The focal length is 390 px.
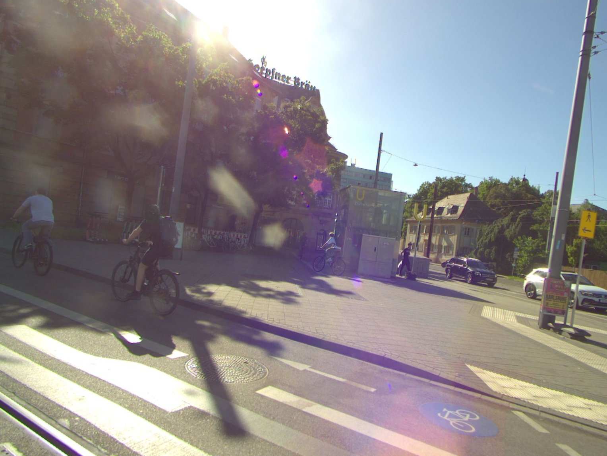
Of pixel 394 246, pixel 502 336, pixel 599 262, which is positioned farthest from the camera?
pixel 599 262

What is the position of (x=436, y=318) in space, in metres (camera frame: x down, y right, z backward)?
(2.02, 3.09, -8.89)

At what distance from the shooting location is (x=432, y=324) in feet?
26.5

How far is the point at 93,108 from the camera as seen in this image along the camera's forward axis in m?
18.7

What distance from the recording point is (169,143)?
22.7 metres

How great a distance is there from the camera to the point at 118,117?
21449 mm

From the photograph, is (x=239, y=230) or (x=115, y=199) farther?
(x=239, y=230)

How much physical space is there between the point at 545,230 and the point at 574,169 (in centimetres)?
4503

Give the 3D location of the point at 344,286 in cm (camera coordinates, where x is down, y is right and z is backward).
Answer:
(179, 131, -1236)

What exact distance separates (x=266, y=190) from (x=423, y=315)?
2127 centimetres

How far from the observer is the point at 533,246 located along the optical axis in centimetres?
4726

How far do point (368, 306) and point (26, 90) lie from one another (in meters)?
16.5

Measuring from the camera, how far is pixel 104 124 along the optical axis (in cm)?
2215

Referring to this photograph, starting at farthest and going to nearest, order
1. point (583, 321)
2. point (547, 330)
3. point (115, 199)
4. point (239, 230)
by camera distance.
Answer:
point (239, 230)
point (115, 199)
point (583, 321)
point (547, 330)

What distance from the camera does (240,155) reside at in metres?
33.6

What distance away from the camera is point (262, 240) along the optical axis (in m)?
35.1

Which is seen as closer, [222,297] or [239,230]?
[222,297]

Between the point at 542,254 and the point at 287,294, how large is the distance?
157ft

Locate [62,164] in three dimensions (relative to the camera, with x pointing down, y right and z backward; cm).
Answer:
(-372, -1479, -2489)

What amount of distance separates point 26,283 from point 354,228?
14.1m

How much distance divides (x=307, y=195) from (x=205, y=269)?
79.0 ft

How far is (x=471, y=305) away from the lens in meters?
12.3
